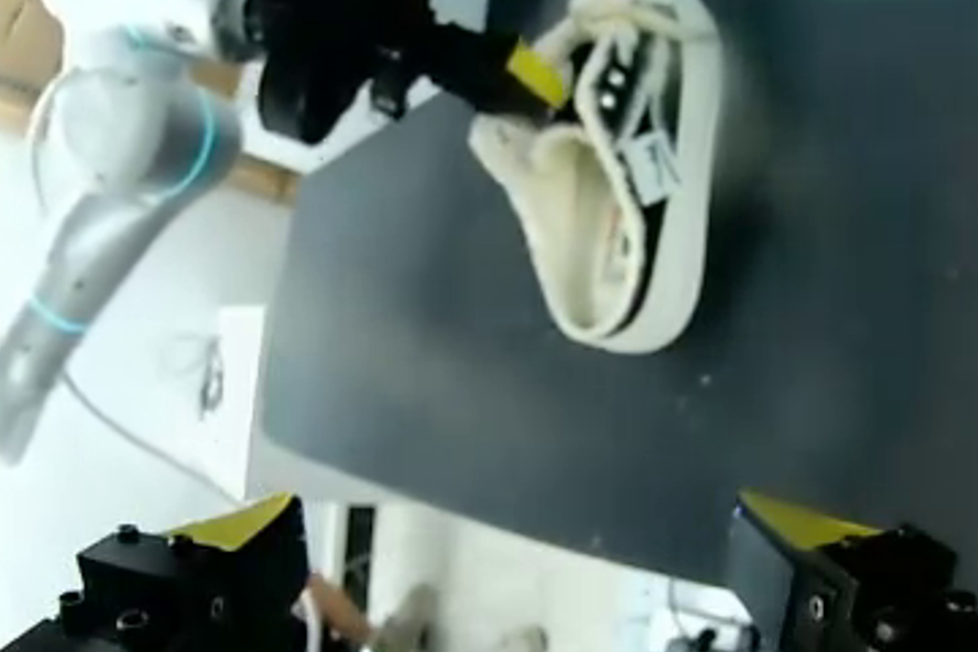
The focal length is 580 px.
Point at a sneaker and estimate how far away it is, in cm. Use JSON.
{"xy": [647, 66], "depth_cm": 29.5}
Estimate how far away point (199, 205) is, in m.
1.39
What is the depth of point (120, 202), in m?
0.34
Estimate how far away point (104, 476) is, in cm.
119.3
